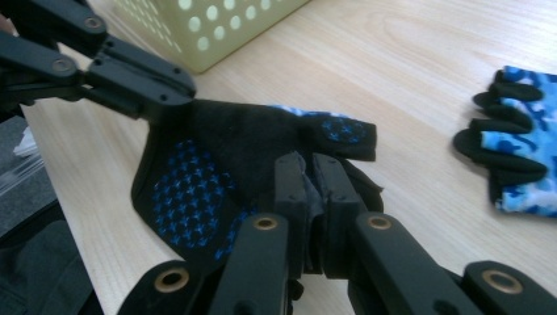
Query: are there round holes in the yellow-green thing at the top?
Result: Yes, rows of them.
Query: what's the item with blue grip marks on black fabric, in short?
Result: It's a glove with a black palm and blue grip marks.
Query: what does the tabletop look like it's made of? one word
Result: Wood
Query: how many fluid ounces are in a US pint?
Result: There are 16 US fluid ounces in a US pint.
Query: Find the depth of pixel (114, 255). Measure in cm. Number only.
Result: 15.3
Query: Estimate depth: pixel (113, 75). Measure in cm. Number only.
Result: 11.7
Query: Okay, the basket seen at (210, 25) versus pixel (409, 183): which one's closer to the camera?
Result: pixel (409, 183)
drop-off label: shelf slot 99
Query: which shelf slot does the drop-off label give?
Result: The label gives shelf slot 99.
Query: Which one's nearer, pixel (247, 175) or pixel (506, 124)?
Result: pixel (247, 175)
